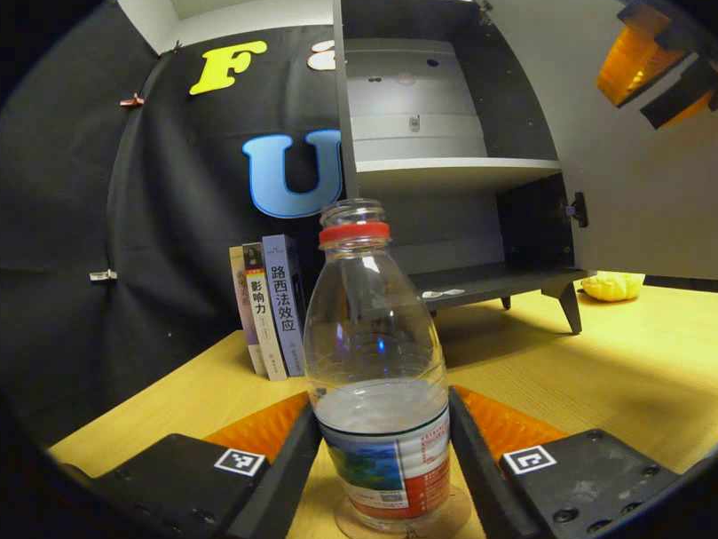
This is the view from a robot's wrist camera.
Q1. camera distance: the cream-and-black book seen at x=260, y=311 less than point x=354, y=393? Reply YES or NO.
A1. NO

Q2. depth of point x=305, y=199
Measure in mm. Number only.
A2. 765

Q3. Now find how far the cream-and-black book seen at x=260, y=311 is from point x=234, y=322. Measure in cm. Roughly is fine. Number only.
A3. 44

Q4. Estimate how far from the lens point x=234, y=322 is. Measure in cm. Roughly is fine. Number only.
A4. 77

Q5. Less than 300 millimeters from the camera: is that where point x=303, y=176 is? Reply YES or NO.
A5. NO

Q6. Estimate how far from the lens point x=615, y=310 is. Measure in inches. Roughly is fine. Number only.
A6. 16

